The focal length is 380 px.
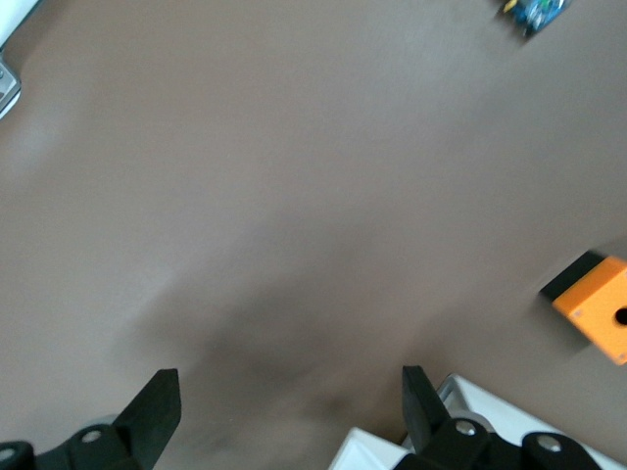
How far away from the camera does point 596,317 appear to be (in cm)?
36.5

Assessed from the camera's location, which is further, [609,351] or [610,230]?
[610,230]

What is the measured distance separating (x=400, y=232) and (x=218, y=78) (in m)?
0.27

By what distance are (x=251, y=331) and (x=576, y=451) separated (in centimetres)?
42.1

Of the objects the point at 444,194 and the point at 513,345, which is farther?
the point at 513,345

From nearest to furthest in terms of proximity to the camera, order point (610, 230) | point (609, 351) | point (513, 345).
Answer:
point (609, 351) < point (610, 230) < point (513, 345)

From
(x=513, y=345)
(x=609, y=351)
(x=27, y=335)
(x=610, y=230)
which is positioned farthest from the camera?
(x=27, y=335)

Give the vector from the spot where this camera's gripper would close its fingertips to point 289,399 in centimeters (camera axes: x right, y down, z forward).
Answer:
(-2.4, 15.4, 33.3)

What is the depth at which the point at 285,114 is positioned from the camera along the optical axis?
417mm

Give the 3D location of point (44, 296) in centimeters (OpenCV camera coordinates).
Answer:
(-36.1, 8.0, 50.0)

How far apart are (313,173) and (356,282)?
13.7 centimetres

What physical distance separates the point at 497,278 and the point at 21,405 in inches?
26.53

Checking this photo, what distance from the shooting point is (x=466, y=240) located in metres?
0.43

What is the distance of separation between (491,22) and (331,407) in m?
0.48

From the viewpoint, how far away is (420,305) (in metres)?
0.45

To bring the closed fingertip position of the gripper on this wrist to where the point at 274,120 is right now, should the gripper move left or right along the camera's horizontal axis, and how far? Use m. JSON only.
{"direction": "left", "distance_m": 0.035}

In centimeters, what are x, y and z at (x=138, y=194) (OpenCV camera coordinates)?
(-21.4, -5.1, 45.7)

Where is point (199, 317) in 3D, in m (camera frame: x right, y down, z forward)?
(-0.149, 0.104, 0.484)

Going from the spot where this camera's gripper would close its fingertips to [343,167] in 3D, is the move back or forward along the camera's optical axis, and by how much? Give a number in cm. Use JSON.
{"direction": "forward", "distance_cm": 26.0}

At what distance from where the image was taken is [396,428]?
486 mm

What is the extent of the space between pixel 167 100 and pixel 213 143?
0.231ft

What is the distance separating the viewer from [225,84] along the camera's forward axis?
41.7cm

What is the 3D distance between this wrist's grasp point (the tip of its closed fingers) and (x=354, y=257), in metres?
0.29

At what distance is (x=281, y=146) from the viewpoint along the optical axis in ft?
1.40

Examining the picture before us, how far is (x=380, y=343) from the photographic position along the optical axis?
0.47 metres

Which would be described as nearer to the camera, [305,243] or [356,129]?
[356,129]

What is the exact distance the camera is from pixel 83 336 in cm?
50.8
